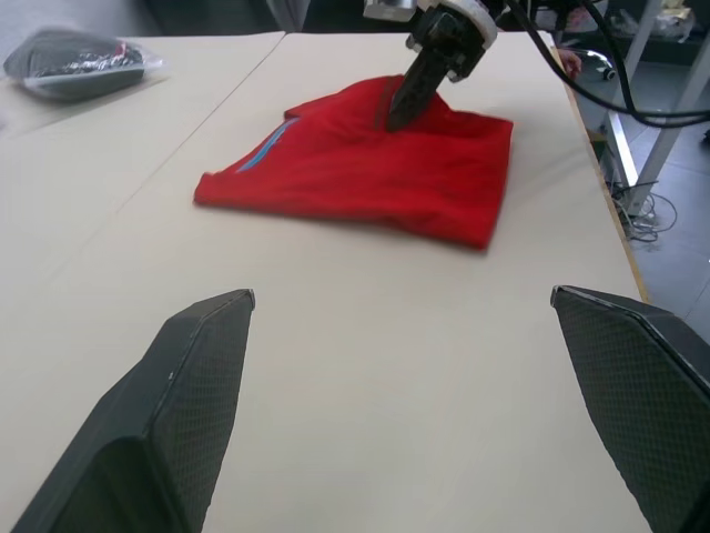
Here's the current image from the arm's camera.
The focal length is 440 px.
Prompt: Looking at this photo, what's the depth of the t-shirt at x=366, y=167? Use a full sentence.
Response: The camera sees the t-shirt at x=366, y=167 at a depth of 35.6 cm.

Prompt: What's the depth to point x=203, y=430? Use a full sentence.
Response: Point x=203, y=430 sits 6.8 cm from the camera.

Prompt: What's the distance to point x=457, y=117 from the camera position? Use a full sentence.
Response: From the lens, point x=457, y=117 is about 39.4 cm away.

